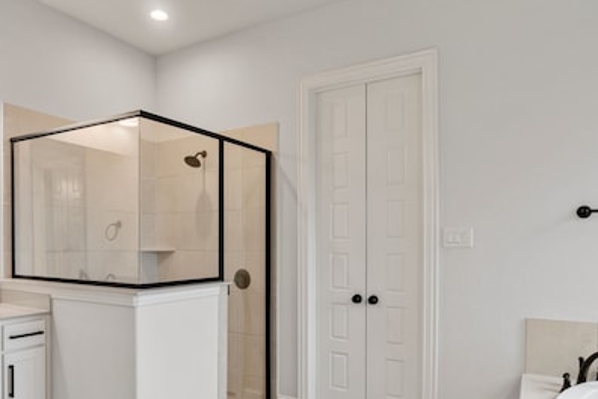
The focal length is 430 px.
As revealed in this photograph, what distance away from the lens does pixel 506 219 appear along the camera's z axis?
8.34 feet

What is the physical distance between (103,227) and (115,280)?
415 millimetres

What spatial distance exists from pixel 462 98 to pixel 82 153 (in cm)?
235

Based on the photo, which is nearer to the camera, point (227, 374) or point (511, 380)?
point (511, 380)

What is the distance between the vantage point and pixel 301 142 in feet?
10.5

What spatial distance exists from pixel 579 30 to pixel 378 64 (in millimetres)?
1088

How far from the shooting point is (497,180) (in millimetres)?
2585

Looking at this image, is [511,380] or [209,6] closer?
[511,380]

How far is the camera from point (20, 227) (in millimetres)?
2789

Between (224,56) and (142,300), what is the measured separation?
7.29 feet

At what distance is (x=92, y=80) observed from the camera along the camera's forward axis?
3404mm

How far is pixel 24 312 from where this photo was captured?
2.37m

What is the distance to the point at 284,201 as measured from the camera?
3258 millimetres

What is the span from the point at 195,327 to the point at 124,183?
0.93 m

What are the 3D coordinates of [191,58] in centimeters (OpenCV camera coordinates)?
(-92, -118, 379)

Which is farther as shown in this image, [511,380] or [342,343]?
[342,343]

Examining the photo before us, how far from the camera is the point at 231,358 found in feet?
10.5

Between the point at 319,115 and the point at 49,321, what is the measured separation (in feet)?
7.38

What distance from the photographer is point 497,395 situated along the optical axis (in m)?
2.47

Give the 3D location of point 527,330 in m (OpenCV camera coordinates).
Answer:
(1.27, 0.74, 2.42)

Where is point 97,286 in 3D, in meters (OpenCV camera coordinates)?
(-1.10, 0.48, 2.28)
